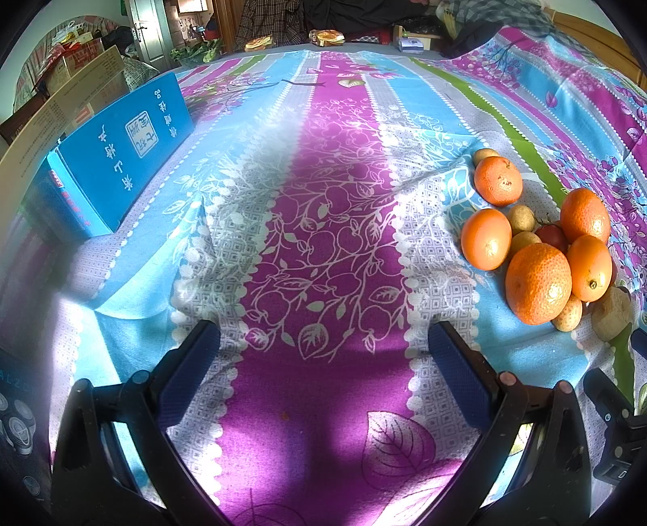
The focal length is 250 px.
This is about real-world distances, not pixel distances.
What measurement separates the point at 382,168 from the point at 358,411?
16.0 cm

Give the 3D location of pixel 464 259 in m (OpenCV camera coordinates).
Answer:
(0.084, 0.001, 0.127)

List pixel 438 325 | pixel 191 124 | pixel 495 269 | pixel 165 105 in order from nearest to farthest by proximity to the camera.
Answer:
pixel 438 325 → pixel 495 269 → pixel 165 105 → pixel 191 124

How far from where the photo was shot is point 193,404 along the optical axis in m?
0.080

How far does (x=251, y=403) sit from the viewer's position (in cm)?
8.3

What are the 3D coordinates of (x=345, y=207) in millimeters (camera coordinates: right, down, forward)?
(16, -31, 149)

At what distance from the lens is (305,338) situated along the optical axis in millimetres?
100

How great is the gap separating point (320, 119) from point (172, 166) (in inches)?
6.03

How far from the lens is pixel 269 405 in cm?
8.3

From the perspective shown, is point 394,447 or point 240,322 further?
point 240,322

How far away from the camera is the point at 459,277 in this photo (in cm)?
11.8

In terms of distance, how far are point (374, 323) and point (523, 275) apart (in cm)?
8.1

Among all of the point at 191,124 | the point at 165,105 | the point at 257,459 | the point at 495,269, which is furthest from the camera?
the point at 191,124

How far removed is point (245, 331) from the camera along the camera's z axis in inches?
4.00

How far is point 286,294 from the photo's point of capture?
4.43 inches

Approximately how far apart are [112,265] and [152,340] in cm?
7.2

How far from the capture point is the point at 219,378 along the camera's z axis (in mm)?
89

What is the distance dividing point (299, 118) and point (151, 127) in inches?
5.96

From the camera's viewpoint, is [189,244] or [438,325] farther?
[189,244]

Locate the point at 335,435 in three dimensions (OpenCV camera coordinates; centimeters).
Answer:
(0.6, 6.7, 7.6)

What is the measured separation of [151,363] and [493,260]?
18.2 centimetres

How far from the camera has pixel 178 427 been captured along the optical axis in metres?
0.073
